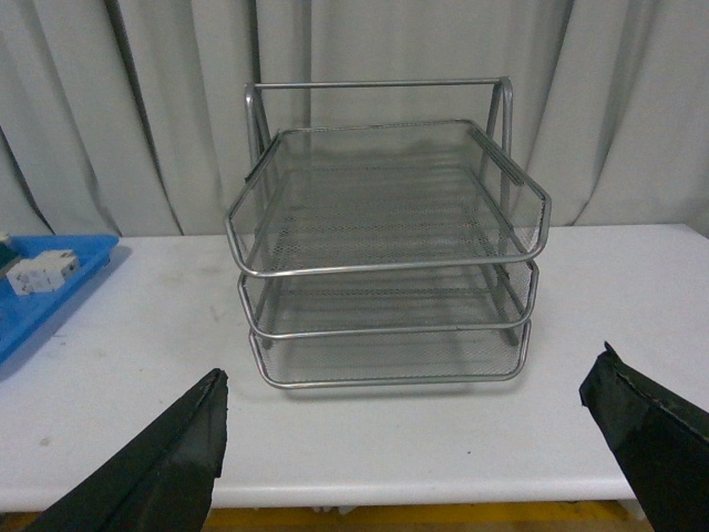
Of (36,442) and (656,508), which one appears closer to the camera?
(656,508)

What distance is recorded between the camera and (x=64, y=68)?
575 millimetres

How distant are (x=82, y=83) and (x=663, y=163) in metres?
0.842

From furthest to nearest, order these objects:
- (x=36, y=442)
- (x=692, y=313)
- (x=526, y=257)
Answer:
(x=692, y=313) → (x=36, y=442) → (x=526, y=257)

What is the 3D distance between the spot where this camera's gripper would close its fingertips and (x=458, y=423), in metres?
0.347

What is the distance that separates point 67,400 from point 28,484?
9.3 centimetres

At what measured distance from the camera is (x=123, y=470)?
0.069 metres

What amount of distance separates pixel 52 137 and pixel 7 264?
0.211 meters

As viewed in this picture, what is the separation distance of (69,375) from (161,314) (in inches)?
4.87

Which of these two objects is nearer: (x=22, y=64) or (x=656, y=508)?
(x=656, y=508)

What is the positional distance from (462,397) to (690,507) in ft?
1.249

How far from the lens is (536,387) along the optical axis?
449mm

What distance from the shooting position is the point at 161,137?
62.8 cm

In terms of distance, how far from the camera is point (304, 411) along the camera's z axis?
42.9 centimetres

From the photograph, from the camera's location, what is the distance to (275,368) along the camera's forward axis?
479 mm

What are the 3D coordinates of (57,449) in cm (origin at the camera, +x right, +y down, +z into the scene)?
(-27.2, 16.2, 39.8)

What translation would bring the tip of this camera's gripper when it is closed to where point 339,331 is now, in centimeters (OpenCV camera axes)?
(-2.1, 3.0, 28.1)

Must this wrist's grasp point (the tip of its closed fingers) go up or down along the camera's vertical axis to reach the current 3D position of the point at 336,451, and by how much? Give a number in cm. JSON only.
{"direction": "down", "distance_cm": 13.7}

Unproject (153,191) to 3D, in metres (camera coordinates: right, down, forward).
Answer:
(-0.315, -0.125, 0.685)

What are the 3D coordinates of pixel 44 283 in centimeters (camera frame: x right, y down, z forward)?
(-43.0, 1.6, 60.7)

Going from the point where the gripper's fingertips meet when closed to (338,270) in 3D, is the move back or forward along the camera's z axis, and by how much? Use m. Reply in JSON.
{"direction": "forward", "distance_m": 0.250}

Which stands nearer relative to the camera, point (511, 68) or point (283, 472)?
point (283, 472)

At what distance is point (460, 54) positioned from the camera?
0.589m

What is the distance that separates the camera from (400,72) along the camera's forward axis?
600 mm

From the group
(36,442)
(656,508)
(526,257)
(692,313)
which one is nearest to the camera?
(656,508)

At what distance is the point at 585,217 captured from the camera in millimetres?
736

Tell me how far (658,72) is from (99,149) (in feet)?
2.596
